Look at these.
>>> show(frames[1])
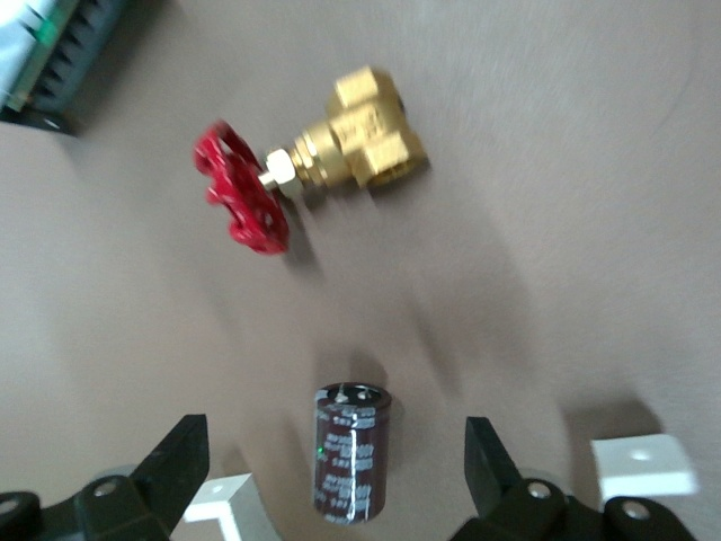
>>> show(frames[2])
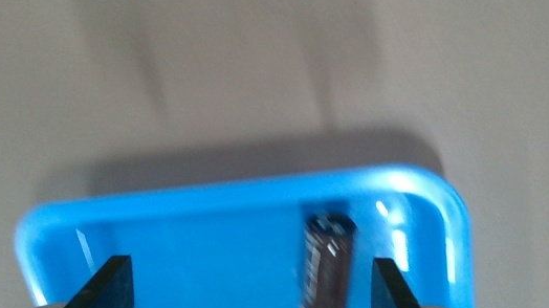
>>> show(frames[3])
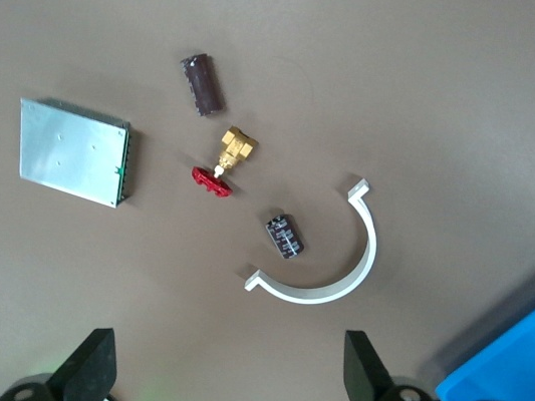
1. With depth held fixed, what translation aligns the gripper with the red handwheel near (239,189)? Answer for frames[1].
3.1 cm left and 9.2 cm up to line up with the red handwheel near (239,189).
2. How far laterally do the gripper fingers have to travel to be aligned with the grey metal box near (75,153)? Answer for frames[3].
Estimate: 19.9 cm left.
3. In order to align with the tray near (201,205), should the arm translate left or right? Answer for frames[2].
Pretty sure it's left.
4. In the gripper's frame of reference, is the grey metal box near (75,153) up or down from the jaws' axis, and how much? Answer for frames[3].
It's 9.6 cm up.
